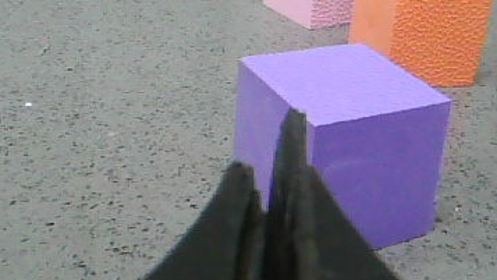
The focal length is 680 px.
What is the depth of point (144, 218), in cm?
26.7
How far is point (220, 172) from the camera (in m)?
0.302
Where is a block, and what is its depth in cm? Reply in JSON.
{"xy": [377, 123], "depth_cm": 23.6}
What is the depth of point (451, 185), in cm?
30.8
